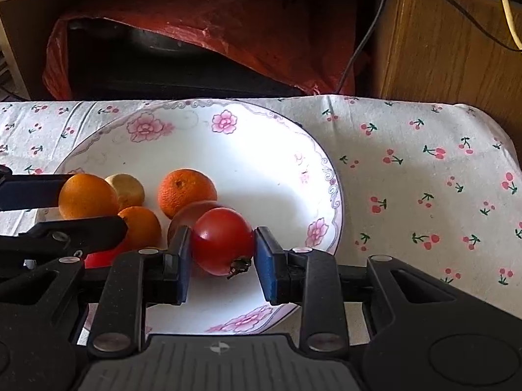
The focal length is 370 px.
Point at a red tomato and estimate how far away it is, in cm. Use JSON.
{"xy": [223, 240], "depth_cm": 13.3}
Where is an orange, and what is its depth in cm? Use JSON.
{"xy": [183, 187], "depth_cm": 20.9}
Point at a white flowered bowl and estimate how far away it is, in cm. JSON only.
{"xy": [270, 172], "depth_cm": 24.1}
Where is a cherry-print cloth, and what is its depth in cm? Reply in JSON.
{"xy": [436, 194], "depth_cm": 22.1}
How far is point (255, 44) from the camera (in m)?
0.34
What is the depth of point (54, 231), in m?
0.14
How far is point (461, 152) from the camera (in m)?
0.24
